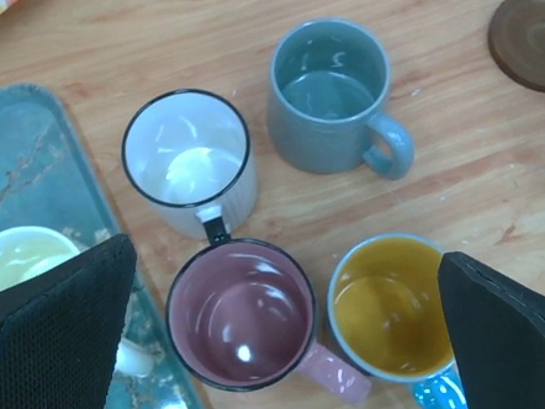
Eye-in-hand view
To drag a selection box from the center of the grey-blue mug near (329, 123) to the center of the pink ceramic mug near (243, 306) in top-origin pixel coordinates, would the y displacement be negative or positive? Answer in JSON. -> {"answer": "positive"}
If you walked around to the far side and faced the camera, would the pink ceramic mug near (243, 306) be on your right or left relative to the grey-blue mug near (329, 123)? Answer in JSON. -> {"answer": "right"}
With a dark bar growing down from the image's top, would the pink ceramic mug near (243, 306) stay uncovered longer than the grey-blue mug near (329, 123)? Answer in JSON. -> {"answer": "yes"}
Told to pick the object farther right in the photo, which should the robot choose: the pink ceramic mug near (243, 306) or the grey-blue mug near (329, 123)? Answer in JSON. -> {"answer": "the grey-blue mug"}
